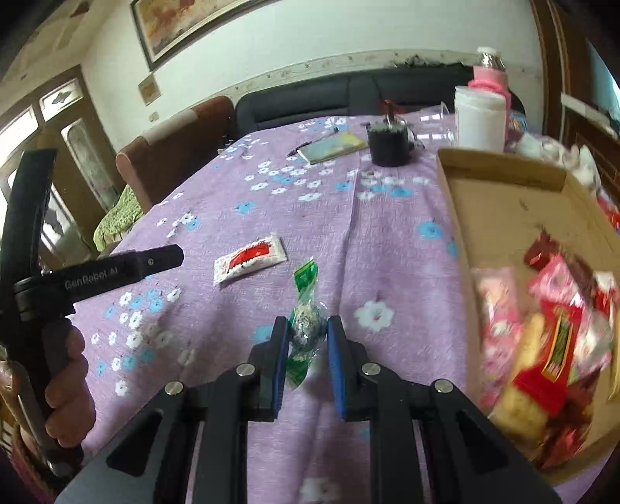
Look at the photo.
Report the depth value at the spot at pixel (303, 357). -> 11.6 cm.
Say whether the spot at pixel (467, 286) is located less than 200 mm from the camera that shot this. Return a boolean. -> True
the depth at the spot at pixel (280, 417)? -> 12.2 cm.
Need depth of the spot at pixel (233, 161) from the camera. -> 47.4 cm.
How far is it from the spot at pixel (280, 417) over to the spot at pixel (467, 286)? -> 13.8 cm.
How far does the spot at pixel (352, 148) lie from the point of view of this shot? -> 35.8 cm.
